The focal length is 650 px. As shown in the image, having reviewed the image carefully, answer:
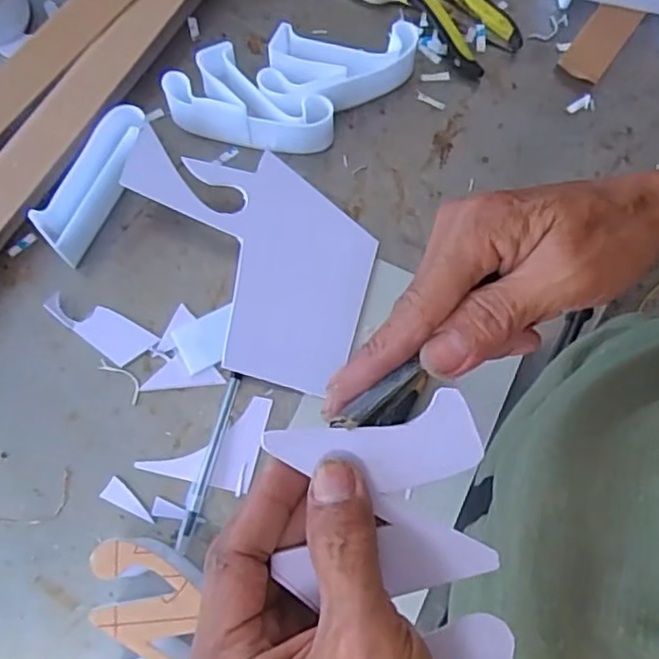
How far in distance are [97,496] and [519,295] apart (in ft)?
1.155

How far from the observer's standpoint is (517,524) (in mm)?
321

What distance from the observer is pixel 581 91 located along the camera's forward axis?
577 millimetres

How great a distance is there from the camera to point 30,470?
47.5cm

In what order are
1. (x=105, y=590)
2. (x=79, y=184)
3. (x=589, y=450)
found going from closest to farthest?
(x=589, y=450) < (x=105, y=590) < (x=79, y=184)

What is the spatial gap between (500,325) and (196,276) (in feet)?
1.064

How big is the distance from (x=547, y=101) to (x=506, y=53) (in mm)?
59

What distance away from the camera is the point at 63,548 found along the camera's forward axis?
1.508ft

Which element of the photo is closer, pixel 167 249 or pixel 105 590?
pixel 105 590

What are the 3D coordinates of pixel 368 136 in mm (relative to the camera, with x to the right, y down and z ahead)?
(34, -165, 561)

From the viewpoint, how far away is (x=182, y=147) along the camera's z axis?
1.824 ft

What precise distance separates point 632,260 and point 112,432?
0.375 meters

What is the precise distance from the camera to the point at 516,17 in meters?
0.599

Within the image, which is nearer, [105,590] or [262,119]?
[105,590]

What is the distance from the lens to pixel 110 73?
0.563 meters

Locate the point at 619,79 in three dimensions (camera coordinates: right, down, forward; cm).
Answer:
(26.0, -22.4, 58.5)

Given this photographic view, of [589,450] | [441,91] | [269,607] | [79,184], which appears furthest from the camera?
[441,91]

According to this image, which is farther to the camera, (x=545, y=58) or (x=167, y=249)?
(x=545, y=58)

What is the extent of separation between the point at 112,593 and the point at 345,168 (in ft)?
1.221

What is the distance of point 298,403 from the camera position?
493 mm

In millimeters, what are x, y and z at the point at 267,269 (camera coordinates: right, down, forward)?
(-48, -46, 505)

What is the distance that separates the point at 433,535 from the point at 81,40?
0.520m

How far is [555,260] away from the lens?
24.3 cm
